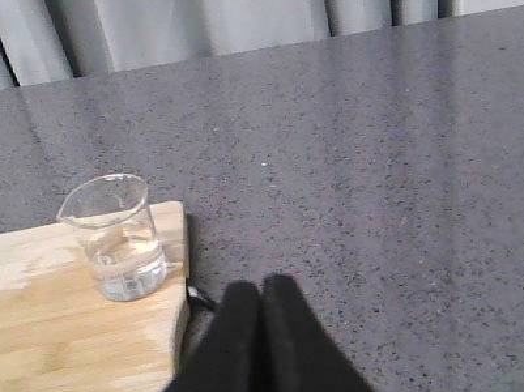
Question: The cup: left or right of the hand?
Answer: Left.

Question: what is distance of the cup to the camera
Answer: 37.2 centimeters.

